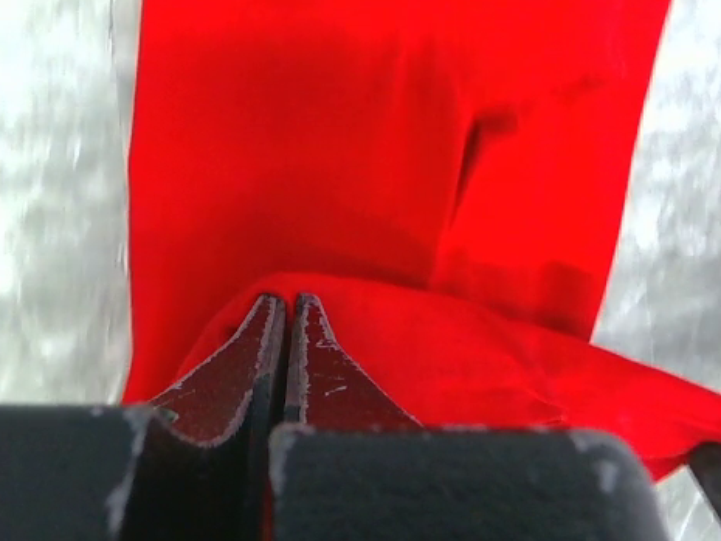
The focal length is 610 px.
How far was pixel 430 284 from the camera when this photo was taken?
240 mm

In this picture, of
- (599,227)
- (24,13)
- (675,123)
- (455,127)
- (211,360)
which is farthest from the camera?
(675,123)

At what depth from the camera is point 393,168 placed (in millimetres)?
218

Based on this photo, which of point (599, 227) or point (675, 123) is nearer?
point (599, 227)

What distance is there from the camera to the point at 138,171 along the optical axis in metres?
0.184

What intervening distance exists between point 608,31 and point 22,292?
0.236m

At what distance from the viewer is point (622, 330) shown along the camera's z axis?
1.066 feet

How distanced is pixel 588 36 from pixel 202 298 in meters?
0.178

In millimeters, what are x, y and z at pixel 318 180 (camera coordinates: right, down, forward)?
(-15, -31, 207)

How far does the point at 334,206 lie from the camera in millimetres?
212

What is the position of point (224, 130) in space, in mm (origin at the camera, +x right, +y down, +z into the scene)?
(-44, -45, 189)

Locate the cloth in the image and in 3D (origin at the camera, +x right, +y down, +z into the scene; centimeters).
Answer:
[414,169], at (2.0, -3.7, 22.2)

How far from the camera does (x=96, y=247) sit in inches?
7.35

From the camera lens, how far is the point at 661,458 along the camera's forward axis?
247 mm

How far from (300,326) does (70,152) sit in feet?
0.345

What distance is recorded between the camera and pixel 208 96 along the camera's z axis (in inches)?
7.29

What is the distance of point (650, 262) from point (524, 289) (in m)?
0.094

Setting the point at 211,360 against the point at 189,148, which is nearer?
the point at 211,360
